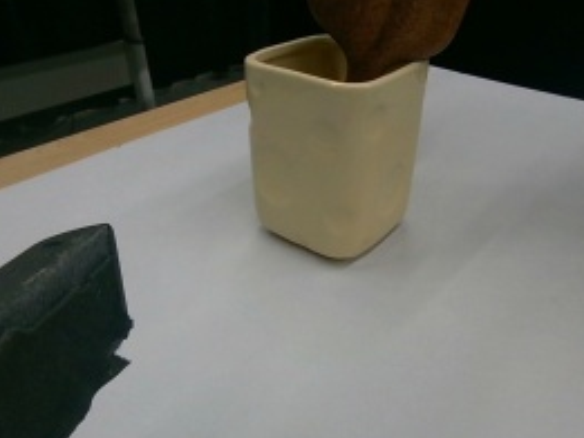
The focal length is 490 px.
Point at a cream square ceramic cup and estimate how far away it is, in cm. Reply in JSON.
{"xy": [334, 128], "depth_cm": 23.8}
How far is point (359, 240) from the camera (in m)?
0.28
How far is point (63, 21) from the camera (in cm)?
176.6
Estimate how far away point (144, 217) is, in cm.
33.1
